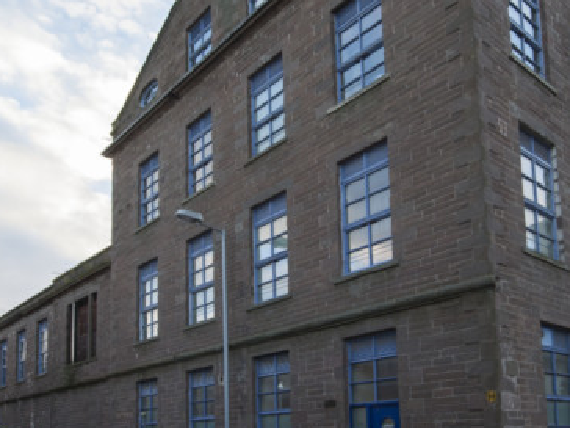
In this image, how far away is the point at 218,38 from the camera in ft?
77.0

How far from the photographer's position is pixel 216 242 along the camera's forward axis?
21.9m

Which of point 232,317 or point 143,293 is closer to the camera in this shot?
point 232,317

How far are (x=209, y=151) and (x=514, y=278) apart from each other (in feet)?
39.5

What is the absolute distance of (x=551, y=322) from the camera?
48.8ft

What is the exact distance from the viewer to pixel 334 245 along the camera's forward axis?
17.0 m

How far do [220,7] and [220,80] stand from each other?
2.46m

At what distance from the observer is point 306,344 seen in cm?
1742

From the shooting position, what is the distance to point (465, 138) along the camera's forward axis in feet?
46.2

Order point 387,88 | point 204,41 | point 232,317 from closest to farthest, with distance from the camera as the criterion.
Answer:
point 387,88
point 232,317
point 204,41

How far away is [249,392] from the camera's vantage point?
1929 cm

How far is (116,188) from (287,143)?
12.1 m

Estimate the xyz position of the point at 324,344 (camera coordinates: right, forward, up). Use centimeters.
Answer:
(89, 1684, -288)

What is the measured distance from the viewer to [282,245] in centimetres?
1908

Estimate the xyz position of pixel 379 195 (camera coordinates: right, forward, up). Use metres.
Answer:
(2.03, 16.18, 0.40)

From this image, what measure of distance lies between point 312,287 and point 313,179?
2.55 metres

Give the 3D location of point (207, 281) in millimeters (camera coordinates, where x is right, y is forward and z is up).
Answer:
(-2228, 22404, -1955)

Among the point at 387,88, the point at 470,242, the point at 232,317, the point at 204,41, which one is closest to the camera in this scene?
the point at 470,242

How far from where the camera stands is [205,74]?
23787 millimetres

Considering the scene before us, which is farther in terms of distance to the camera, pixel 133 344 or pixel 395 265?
pixel 133 344

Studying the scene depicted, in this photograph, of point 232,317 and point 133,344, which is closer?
point 232,317

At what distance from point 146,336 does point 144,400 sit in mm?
2076

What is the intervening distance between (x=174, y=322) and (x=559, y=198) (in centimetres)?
1243
